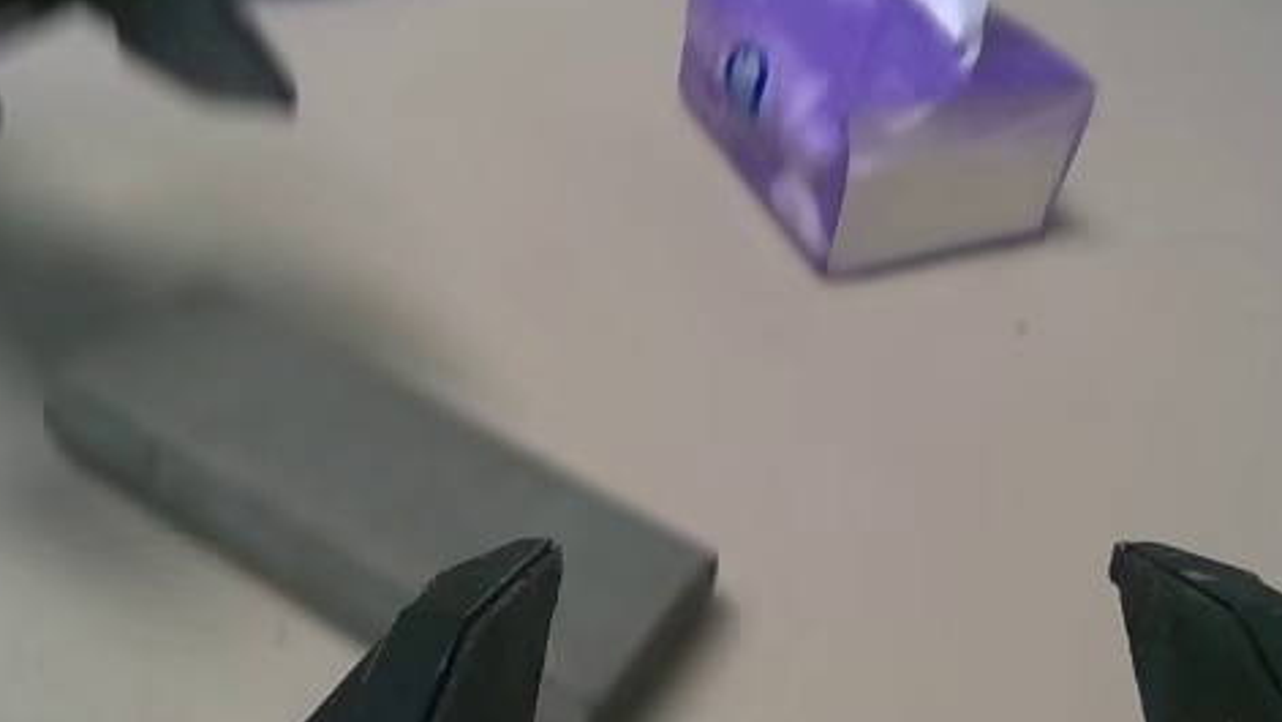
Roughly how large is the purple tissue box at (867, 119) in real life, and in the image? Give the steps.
Real size ~ 14.4 cm
Opposite edges: (686, 30), (1048, 208)
Apparent size = sqrt((1048 - 686)**2 + (208 - 30)**2) = 403 px
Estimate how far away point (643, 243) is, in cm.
35.4
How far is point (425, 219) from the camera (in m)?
0.343
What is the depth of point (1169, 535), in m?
0.305
